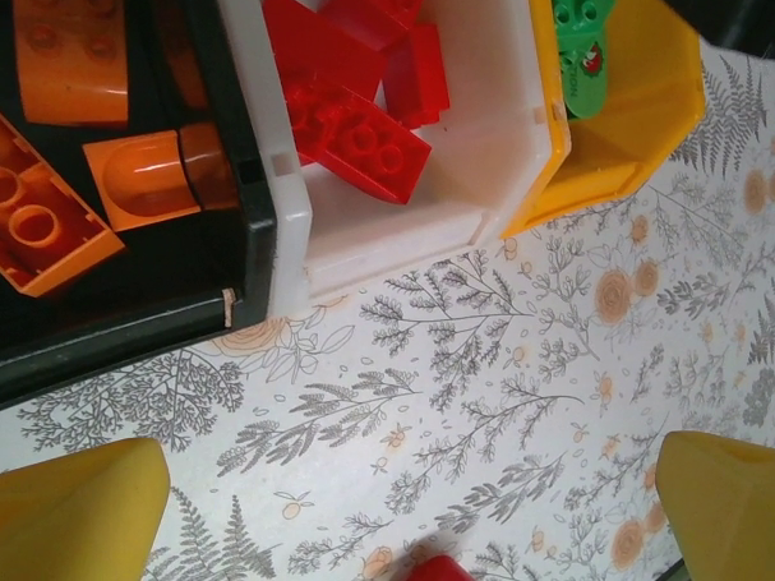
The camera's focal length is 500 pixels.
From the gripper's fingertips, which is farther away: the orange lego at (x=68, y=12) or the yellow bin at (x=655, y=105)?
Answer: The yellow bin
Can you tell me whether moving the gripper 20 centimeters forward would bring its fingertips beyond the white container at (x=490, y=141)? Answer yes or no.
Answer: Yes
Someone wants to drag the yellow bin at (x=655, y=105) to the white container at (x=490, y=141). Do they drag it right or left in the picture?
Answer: Left
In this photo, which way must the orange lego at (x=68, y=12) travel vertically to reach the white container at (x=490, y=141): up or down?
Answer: Down
